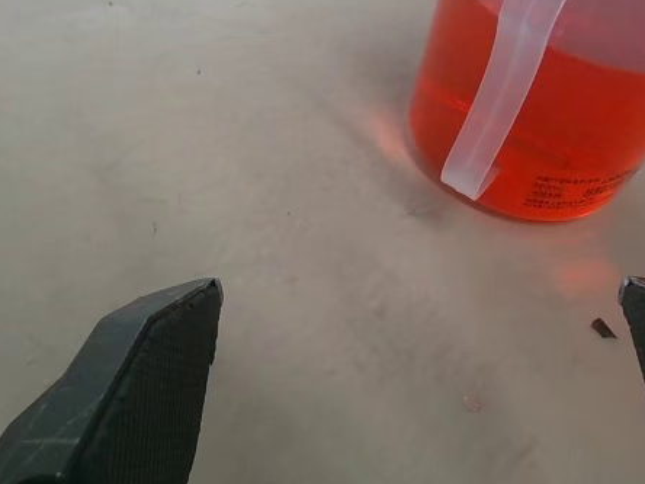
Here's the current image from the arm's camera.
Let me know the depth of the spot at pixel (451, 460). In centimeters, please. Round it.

Approximately 13 cm

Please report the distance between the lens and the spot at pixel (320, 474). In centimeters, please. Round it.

Approximately 12 cm

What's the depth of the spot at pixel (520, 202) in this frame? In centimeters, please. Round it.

Approximately 17 cm

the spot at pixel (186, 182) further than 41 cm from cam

Nope

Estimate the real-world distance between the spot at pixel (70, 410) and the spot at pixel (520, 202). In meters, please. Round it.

Approximately 0.14 m

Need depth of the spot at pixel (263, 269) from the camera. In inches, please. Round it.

Approximately 6 in

